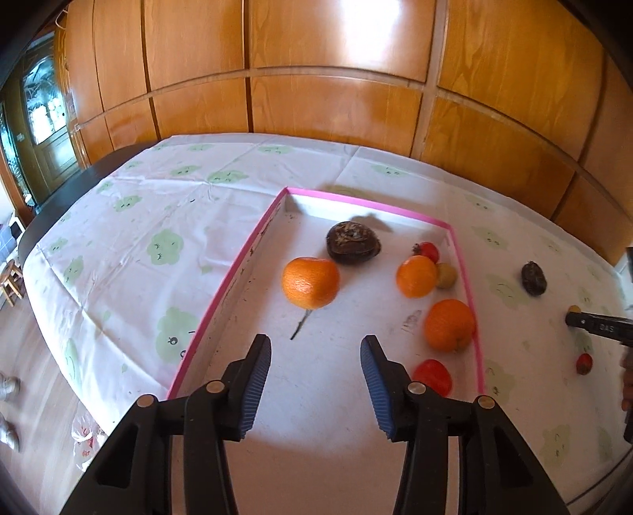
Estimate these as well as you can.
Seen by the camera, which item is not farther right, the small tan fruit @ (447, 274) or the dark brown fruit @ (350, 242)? the dark brown fruit
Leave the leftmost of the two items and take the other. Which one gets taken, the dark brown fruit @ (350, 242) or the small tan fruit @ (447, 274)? the small tan fruit
